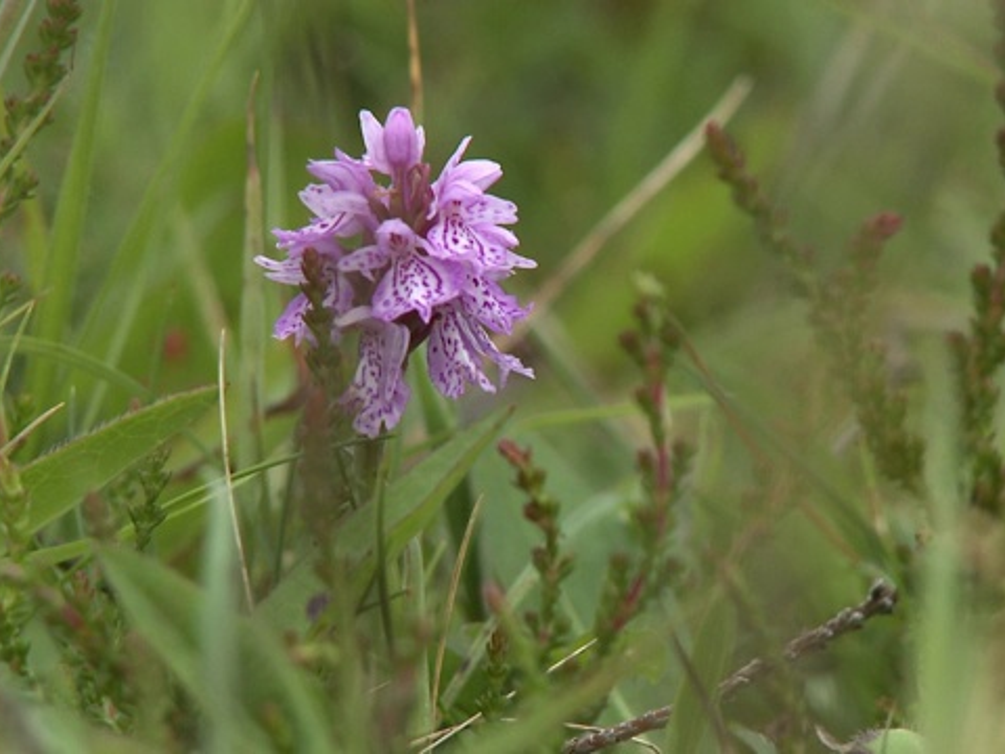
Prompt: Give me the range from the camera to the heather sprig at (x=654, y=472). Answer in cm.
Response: 32.5

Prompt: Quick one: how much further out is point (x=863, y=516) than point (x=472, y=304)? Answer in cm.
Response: 7.9

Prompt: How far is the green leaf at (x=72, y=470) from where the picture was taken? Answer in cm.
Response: 32.1

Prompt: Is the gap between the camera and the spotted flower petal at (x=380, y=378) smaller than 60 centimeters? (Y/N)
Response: Y

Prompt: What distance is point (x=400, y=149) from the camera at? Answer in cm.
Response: 31.3

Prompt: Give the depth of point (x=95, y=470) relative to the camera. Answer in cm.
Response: 32.0

